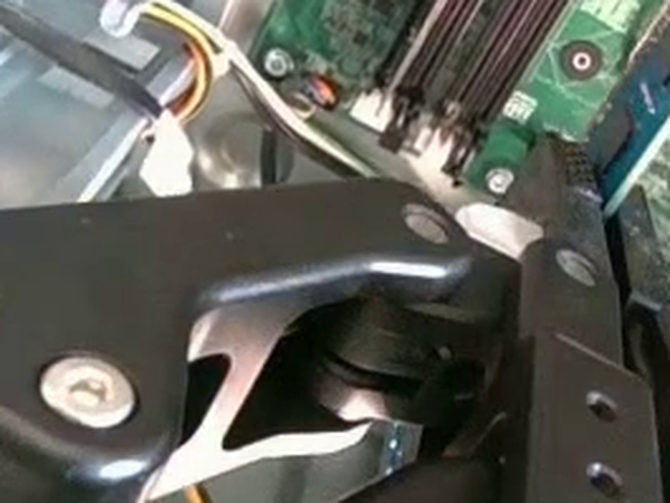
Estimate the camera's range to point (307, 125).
Its depth is about 29.5 cm.
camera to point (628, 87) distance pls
The depth is 16.7 cm.
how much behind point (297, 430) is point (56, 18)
by 16.3 cm
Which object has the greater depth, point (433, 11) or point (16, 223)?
The farther one is point (433, 11).
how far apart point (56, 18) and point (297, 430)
19.4 cm
